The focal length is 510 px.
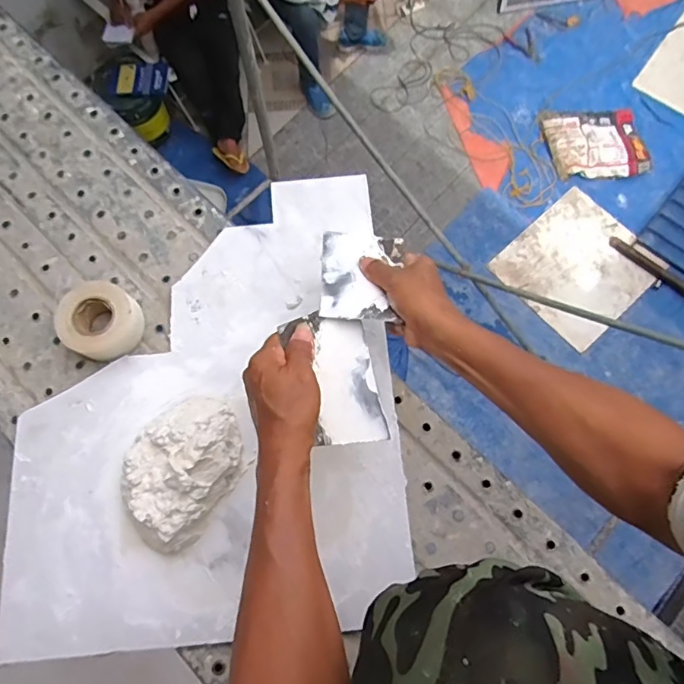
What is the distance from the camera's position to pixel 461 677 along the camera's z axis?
0.230 metres

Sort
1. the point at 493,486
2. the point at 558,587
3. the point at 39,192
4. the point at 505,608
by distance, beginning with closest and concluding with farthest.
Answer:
1. the point at 505,608
2. the point at 558,587
3. the point at 493,486
4. the point at 39,192

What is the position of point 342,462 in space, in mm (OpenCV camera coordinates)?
(0, 156, 662)

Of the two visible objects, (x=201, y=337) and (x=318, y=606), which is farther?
(x=201, y=337)

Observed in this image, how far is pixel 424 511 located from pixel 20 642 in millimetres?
519

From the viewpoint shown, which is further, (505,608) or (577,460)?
(577,460)

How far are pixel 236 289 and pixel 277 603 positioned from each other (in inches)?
18.61

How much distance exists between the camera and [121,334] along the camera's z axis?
703 millimetres

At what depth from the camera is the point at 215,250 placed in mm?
771

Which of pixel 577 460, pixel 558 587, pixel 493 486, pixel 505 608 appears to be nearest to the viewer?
pixel 505 608

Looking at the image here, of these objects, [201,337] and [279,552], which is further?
[201,337]

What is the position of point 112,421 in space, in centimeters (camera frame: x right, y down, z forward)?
(-31.3, 10.9, 69.7)

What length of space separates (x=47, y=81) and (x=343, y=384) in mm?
819

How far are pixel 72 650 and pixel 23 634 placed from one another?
0.205 ft

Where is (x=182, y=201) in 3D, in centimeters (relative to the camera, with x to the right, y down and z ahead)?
(-25.9, -22.7, 82.5)

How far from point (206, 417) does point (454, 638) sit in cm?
46.1

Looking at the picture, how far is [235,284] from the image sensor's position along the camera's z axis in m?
0.747

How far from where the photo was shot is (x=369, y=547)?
24.98 inches

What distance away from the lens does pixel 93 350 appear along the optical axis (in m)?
0.697

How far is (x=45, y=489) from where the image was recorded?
2.208ft

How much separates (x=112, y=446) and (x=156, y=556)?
15.6 cm

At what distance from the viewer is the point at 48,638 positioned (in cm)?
62.1

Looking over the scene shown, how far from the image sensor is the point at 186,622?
61.6 centimetres
